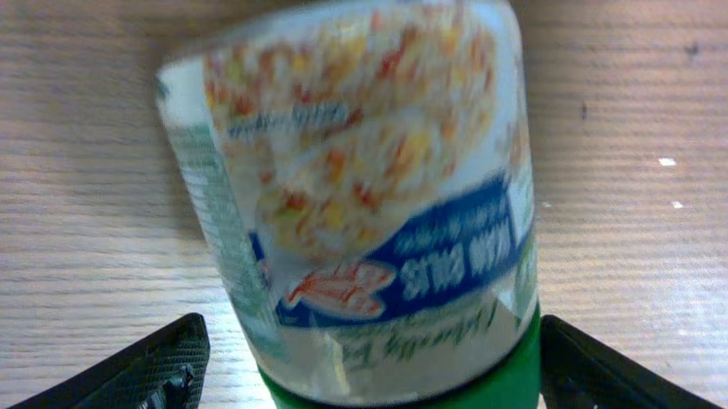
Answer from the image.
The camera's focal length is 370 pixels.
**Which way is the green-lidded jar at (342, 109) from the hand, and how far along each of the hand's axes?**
Left: 0.1in, up: 2.3in, back: 0.2in.

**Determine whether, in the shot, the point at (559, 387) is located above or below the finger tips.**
Below.

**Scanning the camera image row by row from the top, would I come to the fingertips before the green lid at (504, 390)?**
Yes.

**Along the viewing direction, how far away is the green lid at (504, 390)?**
2.9in.

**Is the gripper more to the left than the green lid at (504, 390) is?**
Yes.

